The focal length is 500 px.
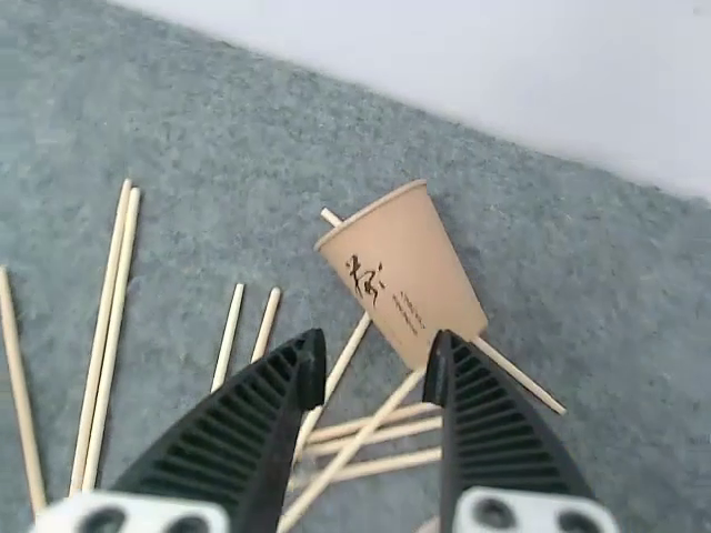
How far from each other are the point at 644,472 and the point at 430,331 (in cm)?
16.0

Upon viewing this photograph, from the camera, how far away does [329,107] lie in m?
0.367

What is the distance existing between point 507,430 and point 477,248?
0.250m

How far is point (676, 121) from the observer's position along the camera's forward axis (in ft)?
1.166

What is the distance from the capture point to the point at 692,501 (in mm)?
292

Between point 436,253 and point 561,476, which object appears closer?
point 561,476

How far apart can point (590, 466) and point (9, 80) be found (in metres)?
0.453

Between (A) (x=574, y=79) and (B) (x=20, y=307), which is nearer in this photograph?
(B) (x=20, y=307)

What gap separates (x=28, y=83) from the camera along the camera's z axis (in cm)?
34.6

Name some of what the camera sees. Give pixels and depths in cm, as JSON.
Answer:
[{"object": "paper cup", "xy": [402, 275], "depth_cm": 25.8}]

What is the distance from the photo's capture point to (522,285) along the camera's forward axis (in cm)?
33.0

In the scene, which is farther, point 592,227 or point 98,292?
point 592,227

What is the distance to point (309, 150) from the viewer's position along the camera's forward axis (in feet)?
1.152

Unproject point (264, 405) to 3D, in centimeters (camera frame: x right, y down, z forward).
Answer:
(-2.1, 2.9, 10.3)

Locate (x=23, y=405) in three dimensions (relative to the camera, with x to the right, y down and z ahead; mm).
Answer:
(-186, 75, 272)

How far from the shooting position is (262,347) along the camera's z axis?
29.6cm

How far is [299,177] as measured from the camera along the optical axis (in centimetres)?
34.3

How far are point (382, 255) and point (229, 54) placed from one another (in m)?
0.219
